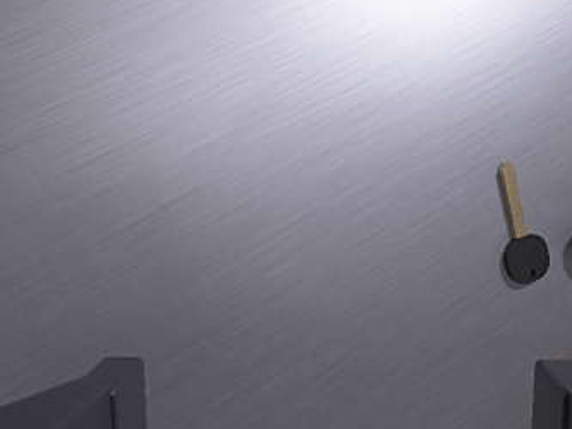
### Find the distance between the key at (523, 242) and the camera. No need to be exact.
Close to 21 cm.

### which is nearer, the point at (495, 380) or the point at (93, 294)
The point at (93, 294) sits closer.

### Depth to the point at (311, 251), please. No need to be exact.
The depth is 20 cm.

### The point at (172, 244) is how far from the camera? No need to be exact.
18 cm, roughly.

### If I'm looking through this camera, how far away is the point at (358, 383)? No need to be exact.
Depth: 20 cm.

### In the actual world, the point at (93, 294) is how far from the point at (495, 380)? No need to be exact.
About 16 cm.

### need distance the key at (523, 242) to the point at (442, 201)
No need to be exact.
Looks like 4 cm.

